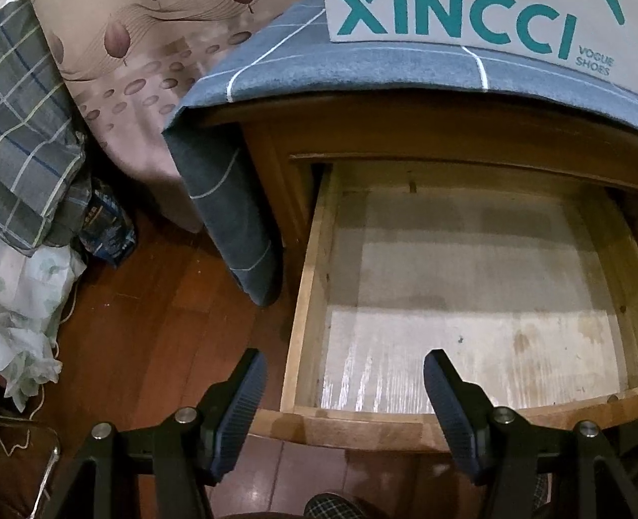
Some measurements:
estimated depth of pixel x=550, y=318 - 25.5 cm
est. distance pixel x=410, y=379 to pixel x=201, y=189 - 23.9 cm
sensor-to-pixel x=396, y=267 distance - 32.4 cm
distance between pixel x=550, y=318 and pixel x=253, y=184 - 33.3 cm
pixel x=214, y=47 camera depth - 42.5 cm
pixel x=253, y=184/pixel x=201, y=189 closer to camera - pixel x=201, y=189
pixel x=410, y=379 distance from viewpoint - 25.7 cm
